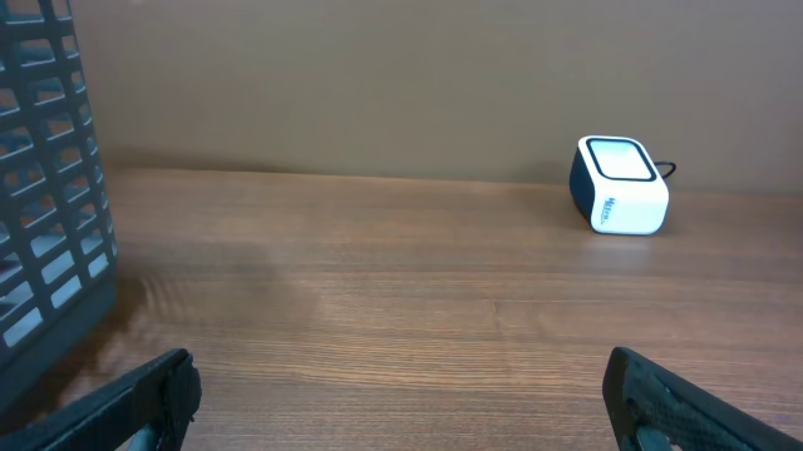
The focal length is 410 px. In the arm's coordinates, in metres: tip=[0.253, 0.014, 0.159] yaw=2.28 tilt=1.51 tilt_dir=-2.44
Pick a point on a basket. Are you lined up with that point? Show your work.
Basket: at (57, 232)
Where the gripper would land if lowered straight down: below the picture
Error right in the picture: about -0.239 m
Error up in the picture: about 0.177 m
Picture right, in the arm's axes = (cos(yaw), sin(yaw)) = (cos(2.28), sin(2.28)) = (-0.651, 0.759)
Picture up, in the arm's axes = (-sin(yaw), cos(yaw)) = (-0.759, -0.651)
Move = error right * picture right + error up * picture up = -0.239 * (-0.651, 0.759) + 0.177 * (-0.759, -0.651) = (0.021, -0.297) m
Goal = tip + move = (0.253, 0.014) + (0.021, -0.297) = (0.274, -0.283) m
Length of the move = sqrt(0.021^2 + (-0.297)^2) = 0.298 m
Lined up (within 0.02 m)? 0.298 >= 0.02, so no
